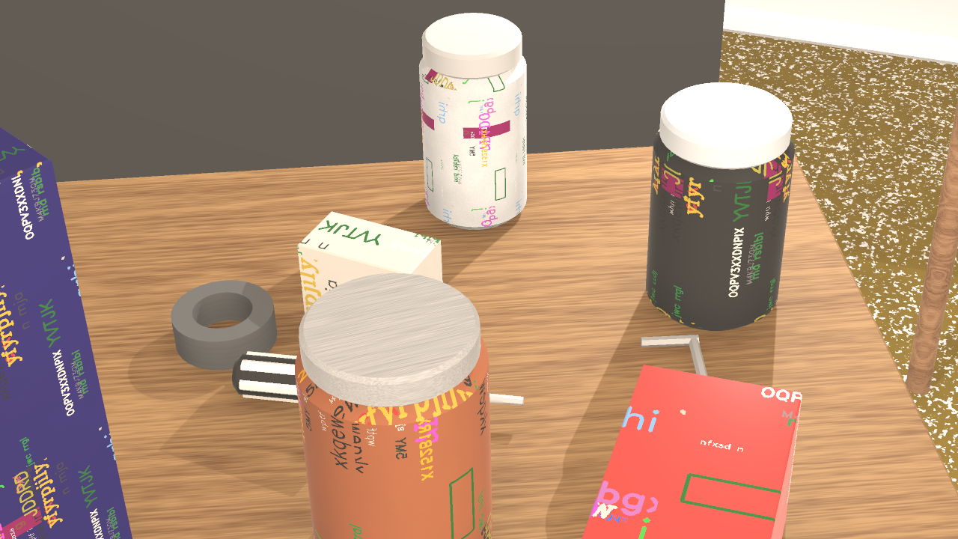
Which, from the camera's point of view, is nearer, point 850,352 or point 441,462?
point 441,462

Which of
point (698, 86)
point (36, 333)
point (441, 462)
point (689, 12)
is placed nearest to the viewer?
point (36, 333)

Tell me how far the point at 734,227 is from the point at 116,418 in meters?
0.328

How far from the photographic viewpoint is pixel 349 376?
1.963 feet

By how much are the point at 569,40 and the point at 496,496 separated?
553 mm

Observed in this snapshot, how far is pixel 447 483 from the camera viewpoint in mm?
631

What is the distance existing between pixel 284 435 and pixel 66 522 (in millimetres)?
148

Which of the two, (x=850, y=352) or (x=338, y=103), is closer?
(x=850, y=352)

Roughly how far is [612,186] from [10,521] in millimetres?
453

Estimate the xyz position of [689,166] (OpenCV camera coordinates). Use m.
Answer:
(0.106, -0.052, 0.766)

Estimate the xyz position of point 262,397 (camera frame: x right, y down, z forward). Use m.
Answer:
(-0.110, 0.065, 0.777)

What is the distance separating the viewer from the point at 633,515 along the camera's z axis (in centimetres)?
59.9

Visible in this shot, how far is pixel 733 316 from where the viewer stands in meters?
0.808

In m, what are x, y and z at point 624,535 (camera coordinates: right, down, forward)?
(0.056, 0.103, 0.591)

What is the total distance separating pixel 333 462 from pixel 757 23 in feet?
3.576

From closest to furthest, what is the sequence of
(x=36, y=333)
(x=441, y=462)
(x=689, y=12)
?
(x=36, y=333)
(x=441, y=462)
(x=689, y=12)

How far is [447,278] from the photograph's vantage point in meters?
0.865

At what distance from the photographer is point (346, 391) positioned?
1.975ft

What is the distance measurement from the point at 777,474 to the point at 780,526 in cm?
5.5

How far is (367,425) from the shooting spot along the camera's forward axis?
0.604 m

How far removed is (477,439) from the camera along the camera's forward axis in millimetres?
635

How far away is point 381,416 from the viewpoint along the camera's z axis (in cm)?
60.4

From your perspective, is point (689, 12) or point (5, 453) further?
point (689, 12)
